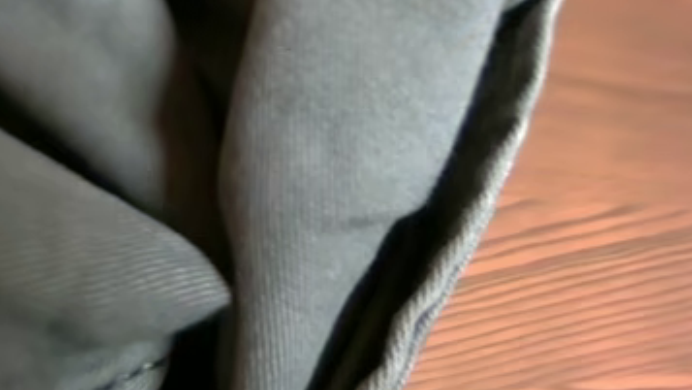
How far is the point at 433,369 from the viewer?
0.384m

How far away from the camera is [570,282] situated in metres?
0.461

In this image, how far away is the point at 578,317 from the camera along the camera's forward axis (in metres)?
0.461

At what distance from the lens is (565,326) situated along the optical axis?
0.452 metres

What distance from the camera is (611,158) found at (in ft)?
1.656

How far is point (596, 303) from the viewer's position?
0.473 metres

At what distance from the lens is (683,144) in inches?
22.17

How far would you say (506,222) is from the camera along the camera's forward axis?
433 millimetres

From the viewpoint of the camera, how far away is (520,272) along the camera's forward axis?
0.434 m
